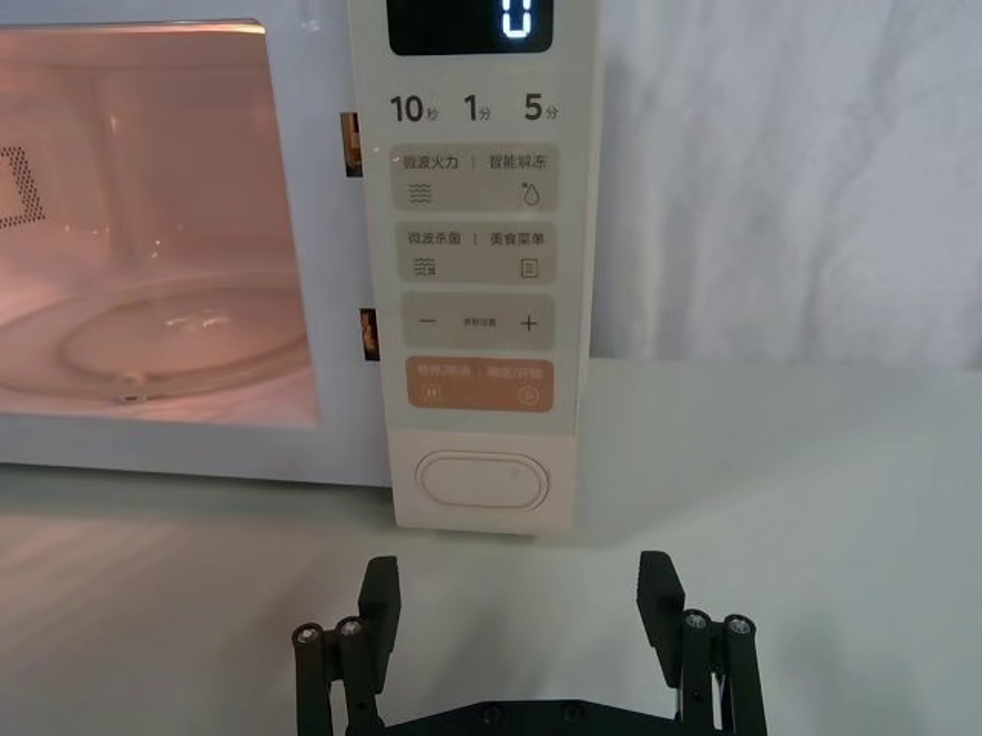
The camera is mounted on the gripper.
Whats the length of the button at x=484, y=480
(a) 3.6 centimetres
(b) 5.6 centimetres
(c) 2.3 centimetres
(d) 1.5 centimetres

b

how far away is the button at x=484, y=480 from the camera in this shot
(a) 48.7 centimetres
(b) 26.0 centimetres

b

